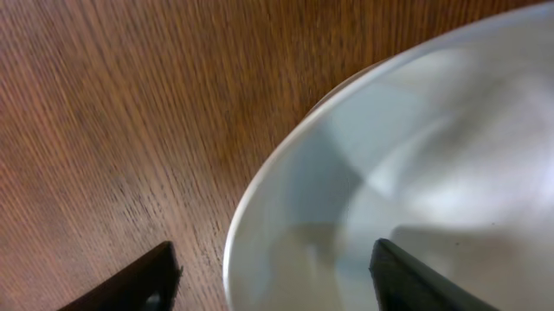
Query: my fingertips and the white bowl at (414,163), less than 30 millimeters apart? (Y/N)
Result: N
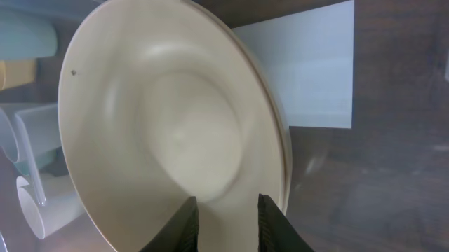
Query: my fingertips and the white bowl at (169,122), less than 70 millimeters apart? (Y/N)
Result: N
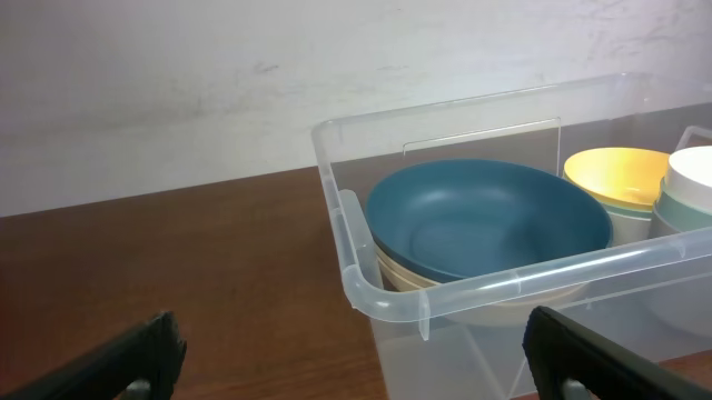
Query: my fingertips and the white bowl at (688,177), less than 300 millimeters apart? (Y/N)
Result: Y
